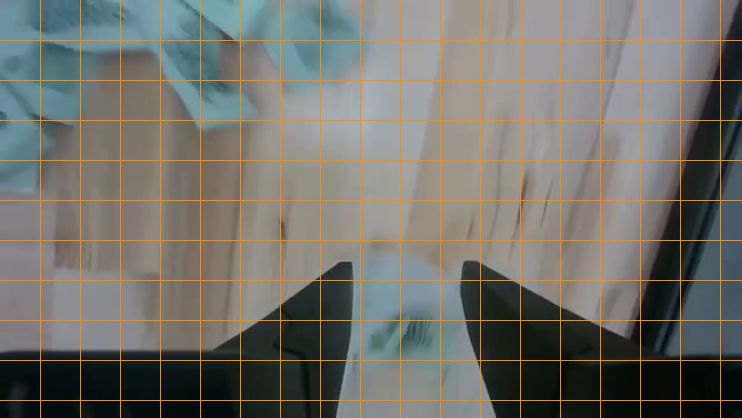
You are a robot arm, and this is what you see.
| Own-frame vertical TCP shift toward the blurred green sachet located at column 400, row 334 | down |
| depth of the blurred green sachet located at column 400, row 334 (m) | 0.242 |
